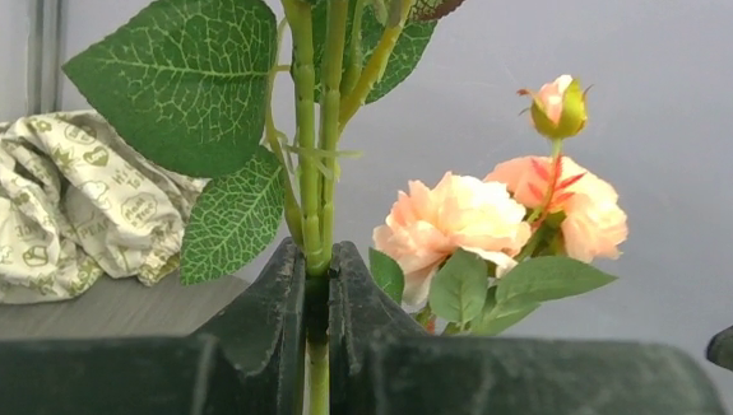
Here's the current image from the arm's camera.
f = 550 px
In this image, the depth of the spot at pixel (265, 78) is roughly 0.102 m.
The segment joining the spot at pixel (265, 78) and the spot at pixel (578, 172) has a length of 0.225 m.
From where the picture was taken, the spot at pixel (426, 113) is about 0.586 m away.
